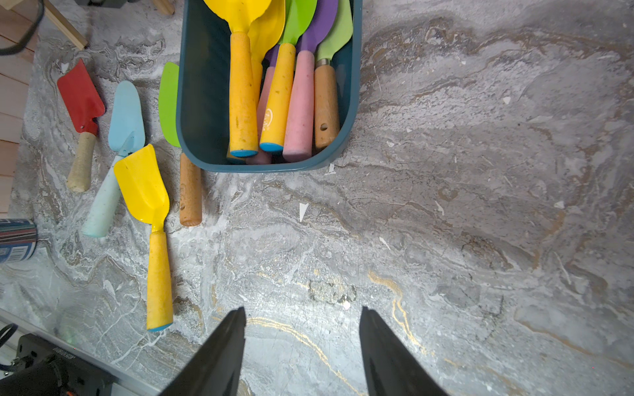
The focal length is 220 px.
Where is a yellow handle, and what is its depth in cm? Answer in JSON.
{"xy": [159, 277], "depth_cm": 25.5}
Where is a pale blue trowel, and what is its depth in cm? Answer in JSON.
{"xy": [126, 135], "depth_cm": 30.7}
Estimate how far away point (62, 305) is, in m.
0.333
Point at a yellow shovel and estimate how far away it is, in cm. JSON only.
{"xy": [137, 174], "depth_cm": 27.9}
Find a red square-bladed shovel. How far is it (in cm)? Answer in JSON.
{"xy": [82, 101], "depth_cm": 34.0}
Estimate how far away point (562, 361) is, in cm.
16.3
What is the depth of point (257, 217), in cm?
24.6
